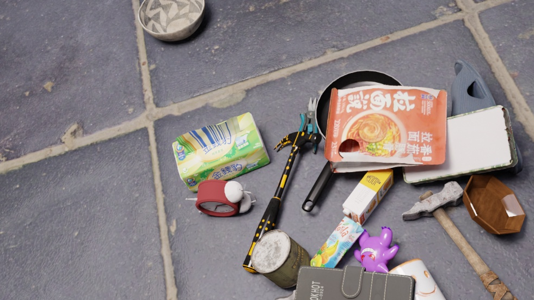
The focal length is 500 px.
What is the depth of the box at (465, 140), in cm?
95.3
